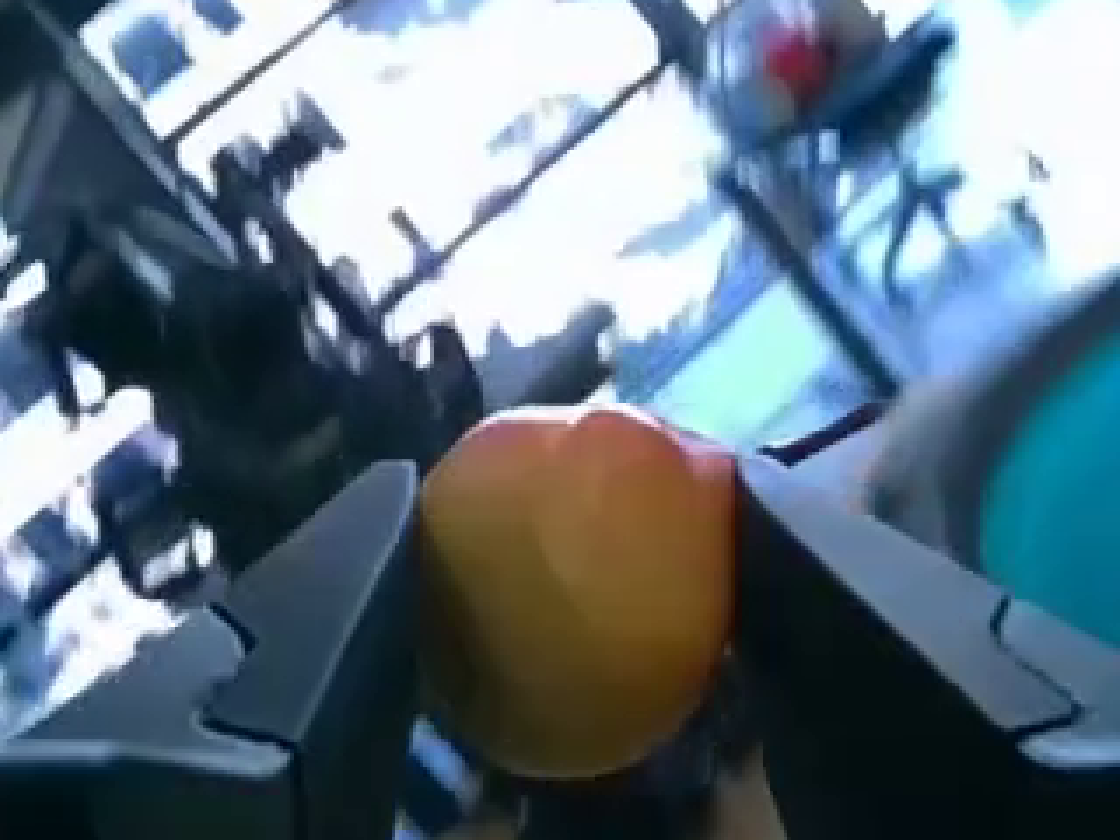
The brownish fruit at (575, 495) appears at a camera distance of 91 millimetres.
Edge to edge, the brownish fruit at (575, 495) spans 25 millimetres.
